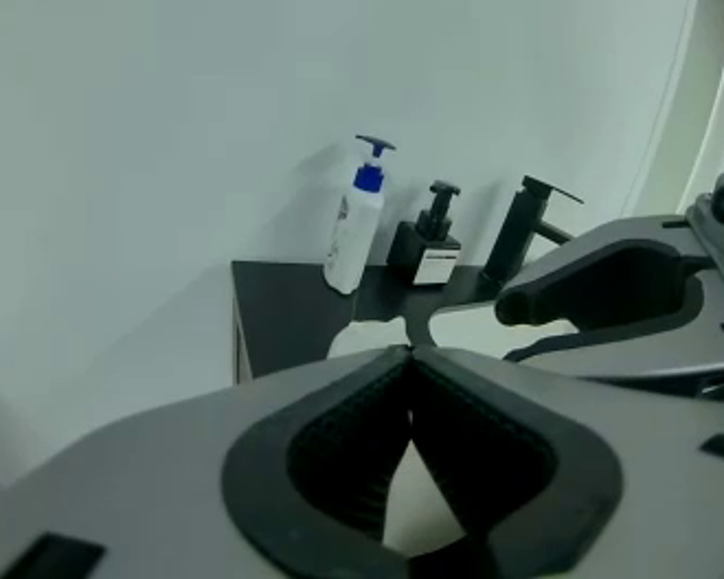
### Depth of the black tap at column 529, row 218 minus depth of the point at column 130, row 152?
A. 18.0 cm
B. 38.0 cm
C. 169.8 cm
D. 80.4 cm
A

### What is the depth value of the point at column 422, row 119?
A. 37.3 cm
B. 69.3 cm
A

### Check whether the distance from the camera to the point at column 213, row 213 is below 70 cm.
A. No
B. Yes
B

### Find the real distance, not the image one, between the black tap at column 529, row 218 and the point at column 213, row 213.
A. 26.3 cm
B. 43.5 cm
B

### How much distance separates the camera from the point at column 380, row 325?
A. 25.2 cm
B. 42.7 cm
A

### Can you estimate how far the point at column 130, row 152 is from the point at column 380, row 325?
A. 28.8 cm
B. 50.0 cm
A

